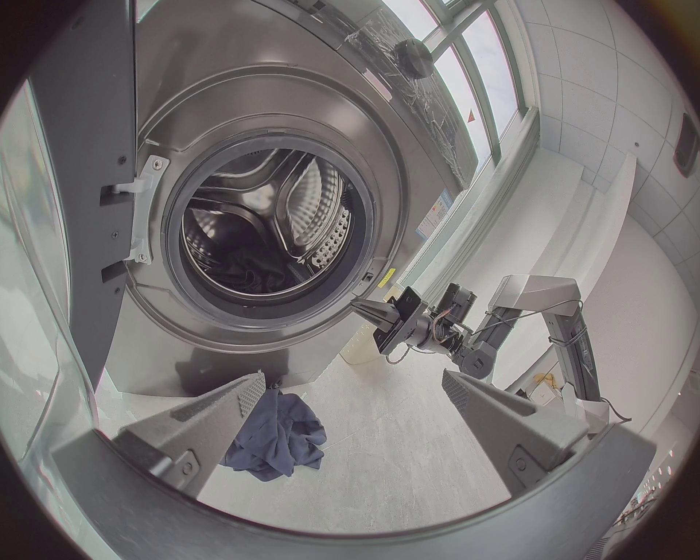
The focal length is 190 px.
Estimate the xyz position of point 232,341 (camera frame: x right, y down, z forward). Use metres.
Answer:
(-0.227, 0.121, 0.321)

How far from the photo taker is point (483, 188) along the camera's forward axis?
5.195 feet

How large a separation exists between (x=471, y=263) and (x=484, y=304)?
1.730 ft

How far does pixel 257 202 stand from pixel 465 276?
238.8cm

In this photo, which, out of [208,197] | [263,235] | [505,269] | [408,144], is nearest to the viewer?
[408,144]

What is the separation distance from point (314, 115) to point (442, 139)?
21.0 centimetres

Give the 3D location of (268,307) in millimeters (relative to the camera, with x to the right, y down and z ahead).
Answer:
(-166, 59, 369)

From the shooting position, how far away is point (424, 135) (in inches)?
9.25

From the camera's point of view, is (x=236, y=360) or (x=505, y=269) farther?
(x=505, y=269)

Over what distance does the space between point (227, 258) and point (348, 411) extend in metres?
0.627

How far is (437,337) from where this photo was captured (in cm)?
28.8

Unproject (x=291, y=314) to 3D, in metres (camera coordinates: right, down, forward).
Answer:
(-0.113, 0.070, 0.359)

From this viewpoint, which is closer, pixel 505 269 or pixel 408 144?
pixel 408 144

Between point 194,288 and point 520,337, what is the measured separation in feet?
8.912

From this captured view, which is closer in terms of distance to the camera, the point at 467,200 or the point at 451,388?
the point at 451,388

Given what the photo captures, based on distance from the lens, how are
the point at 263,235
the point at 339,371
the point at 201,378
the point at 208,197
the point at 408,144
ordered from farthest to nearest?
1. the point at 339,371
2. the point at 263,235
3. the point at 208,197
4. the point at 201,378
5. the point at 408,144

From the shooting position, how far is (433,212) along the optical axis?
364 millimetres

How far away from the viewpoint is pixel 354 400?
645 millimetres

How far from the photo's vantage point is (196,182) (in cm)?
15.0

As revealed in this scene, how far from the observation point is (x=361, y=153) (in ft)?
0.745

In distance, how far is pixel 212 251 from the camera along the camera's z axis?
1.446 ft

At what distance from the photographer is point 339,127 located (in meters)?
0.193

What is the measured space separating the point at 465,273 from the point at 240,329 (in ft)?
8.069
